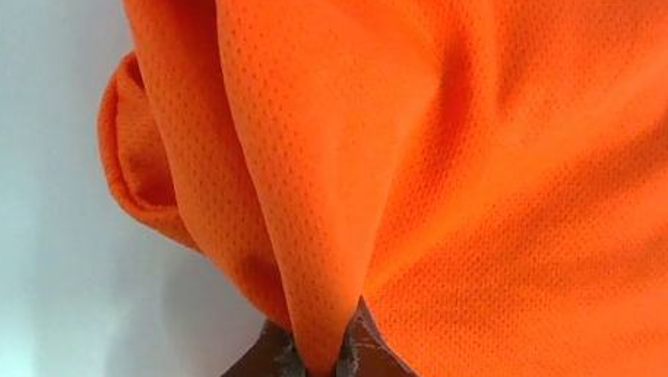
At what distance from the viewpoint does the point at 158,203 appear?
0.129 metres

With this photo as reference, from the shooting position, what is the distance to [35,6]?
5.02 inches

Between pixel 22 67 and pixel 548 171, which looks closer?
pixel 22 67

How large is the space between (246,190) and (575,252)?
0.101 metres

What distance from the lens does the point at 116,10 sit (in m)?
0.132

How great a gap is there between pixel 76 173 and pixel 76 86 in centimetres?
1.9

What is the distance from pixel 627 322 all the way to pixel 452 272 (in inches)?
2.34

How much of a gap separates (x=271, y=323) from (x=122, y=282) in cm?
4.9

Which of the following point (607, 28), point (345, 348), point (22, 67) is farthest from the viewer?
point (607, 28)

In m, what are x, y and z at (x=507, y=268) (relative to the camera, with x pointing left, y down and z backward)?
(-0.046, 0.021, -0.166)

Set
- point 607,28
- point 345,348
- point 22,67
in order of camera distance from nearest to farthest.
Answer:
point 345,348 → point 22,67 → point 607,28

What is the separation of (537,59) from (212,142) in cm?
8.4

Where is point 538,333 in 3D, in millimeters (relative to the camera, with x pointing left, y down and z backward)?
(-57, 40, -172)

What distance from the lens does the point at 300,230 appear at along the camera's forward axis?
4.14 inches

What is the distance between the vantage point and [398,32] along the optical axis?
0.134 m

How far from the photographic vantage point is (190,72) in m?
0.109

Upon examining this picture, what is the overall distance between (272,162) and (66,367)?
0.287 feet

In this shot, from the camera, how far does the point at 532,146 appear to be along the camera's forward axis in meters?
0.158

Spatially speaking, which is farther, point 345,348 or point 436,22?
point 436,22

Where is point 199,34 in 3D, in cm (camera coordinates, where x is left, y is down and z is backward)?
(2.3, -2.7, -11.0)

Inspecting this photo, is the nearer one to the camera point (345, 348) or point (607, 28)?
point (345, 348)

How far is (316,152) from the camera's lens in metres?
0.106

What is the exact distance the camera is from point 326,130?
108mm
